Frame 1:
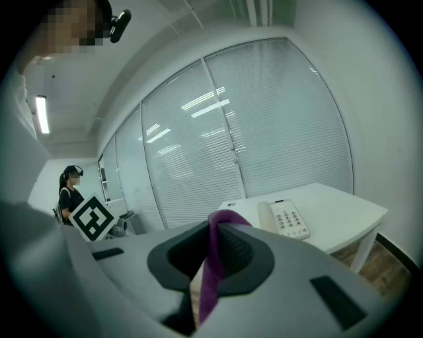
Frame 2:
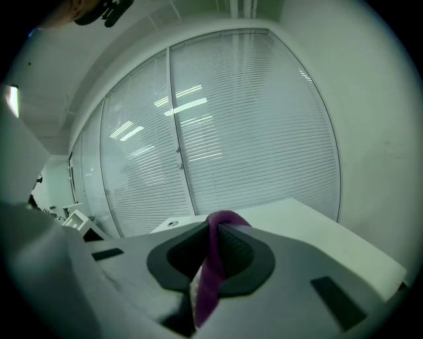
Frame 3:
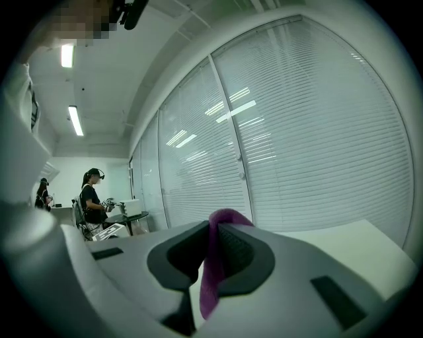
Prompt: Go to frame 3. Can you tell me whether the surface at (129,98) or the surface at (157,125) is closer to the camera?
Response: the surface at (157,125)

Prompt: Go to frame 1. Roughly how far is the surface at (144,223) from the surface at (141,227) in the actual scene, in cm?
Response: ~20.1 cm

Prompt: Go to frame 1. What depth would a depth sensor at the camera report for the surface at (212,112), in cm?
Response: ~83.4 cm

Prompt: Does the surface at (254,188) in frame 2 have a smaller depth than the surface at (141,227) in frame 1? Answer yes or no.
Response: yes

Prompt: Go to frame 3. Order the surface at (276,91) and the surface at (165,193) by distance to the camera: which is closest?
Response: the surface at (276,91)

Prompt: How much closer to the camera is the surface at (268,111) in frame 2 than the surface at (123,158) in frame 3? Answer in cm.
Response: 237.6 cm

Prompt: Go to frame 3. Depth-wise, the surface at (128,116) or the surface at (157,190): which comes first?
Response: the surface at (157,190)

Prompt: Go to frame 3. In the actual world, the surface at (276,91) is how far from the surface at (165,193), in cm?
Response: ~136.5 cm

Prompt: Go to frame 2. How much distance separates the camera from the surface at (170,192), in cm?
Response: ~64.4 cm

